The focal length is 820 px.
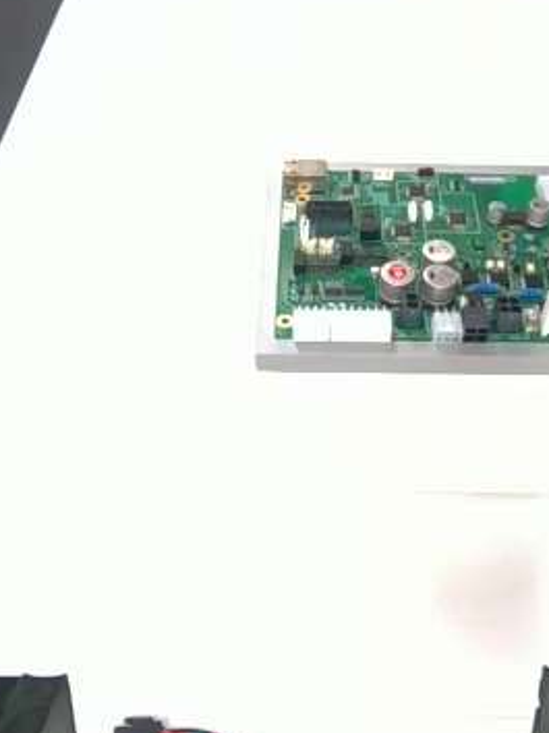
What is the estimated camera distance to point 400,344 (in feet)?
1.370

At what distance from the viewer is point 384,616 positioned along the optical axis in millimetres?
481

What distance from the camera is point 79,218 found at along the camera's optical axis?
27.78 inches

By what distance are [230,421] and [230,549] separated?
0.316 feet

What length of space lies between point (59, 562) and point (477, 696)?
0.257m

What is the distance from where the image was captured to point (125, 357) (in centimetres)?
60.6

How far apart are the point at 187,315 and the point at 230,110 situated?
0.920ft

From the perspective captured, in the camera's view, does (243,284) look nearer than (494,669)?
No

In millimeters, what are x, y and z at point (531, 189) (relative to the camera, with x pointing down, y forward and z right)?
(-114, 507, 164)

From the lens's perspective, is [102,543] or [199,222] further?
[199,222]

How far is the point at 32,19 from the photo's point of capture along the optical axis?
2243 millimetres

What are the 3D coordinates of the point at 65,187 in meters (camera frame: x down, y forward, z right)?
(-0.161, 0.733, -0.187)

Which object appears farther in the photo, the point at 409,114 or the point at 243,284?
the point at 409,114

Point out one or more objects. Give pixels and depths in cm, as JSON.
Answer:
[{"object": "green circuit board", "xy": [438, 268], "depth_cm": 44.0}]

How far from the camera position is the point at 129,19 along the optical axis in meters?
0.929

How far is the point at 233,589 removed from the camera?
1.617 ft

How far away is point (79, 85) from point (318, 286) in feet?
1.679

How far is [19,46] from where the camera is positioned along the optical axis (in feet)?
7.069
